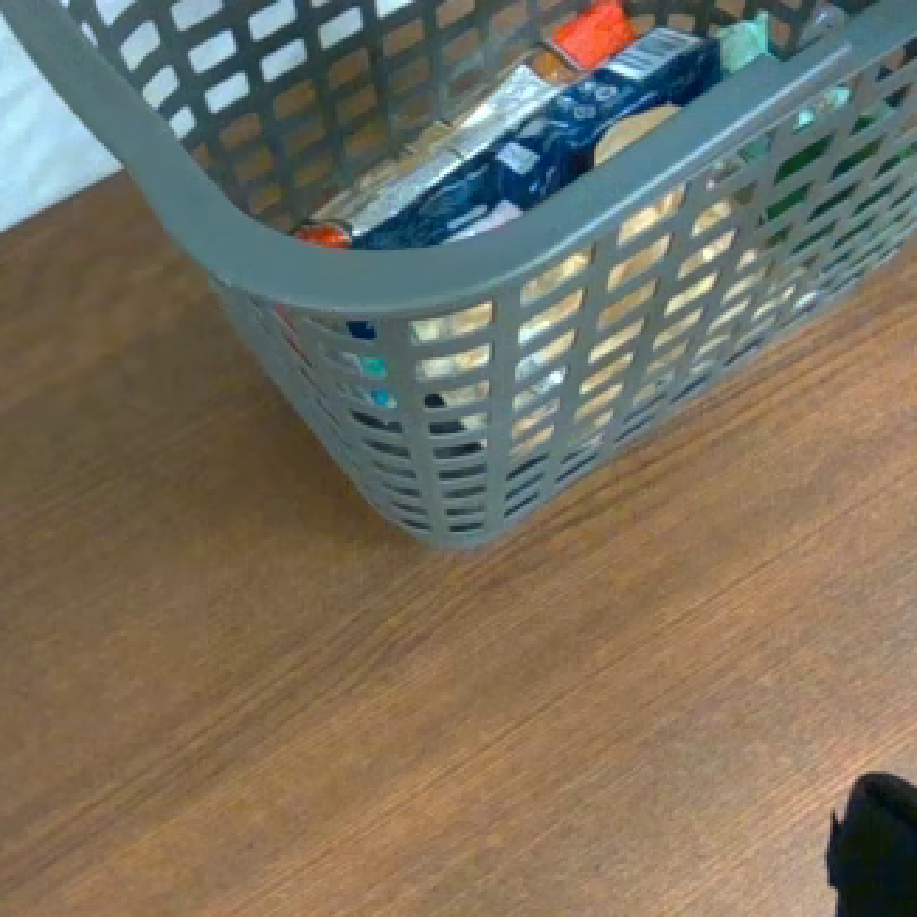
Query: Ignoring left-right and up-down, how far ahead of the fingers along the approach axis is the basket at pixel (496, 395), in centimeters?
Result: 22.5 centimeters
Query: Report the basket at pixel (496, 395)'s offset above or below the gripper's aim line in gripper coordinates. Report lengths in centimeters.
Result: 3.0 centimeters down
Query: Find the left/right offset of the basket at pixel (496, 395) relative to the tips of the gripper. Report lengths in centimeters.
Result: 3.6 centimeters to the right
